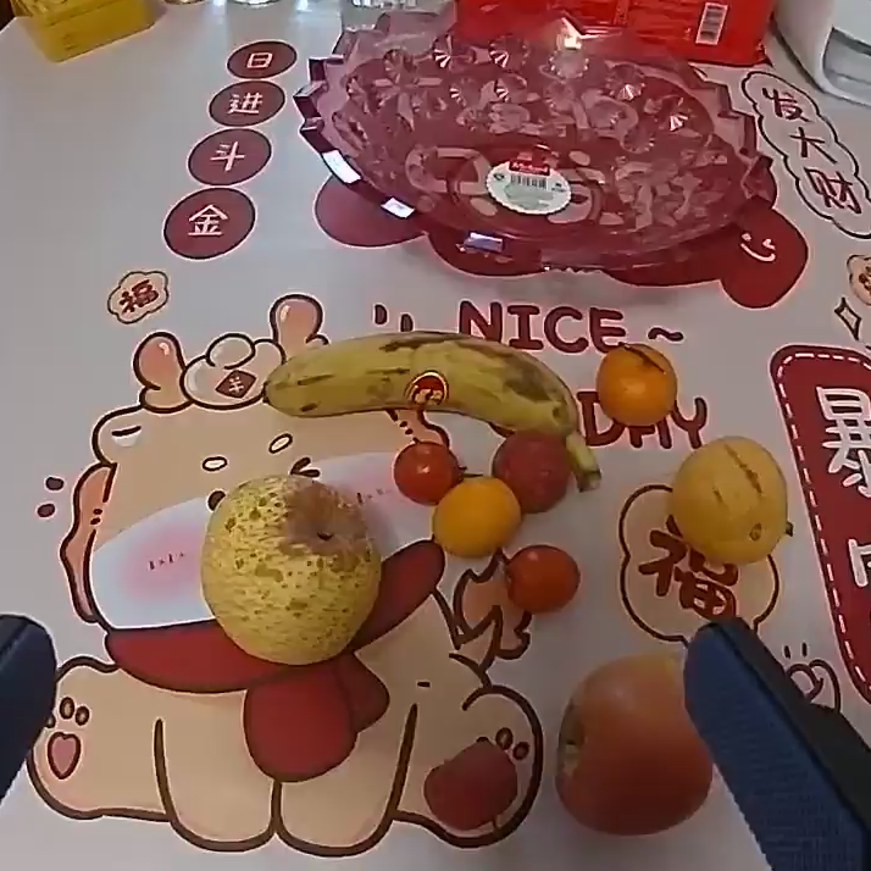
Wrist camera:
Given the orange at pixel (477, 512) and the yellow box, return the one farther from the camera. The yellow box.
Find the true width of the orange at pixel (477, 512). 36 millimetres.
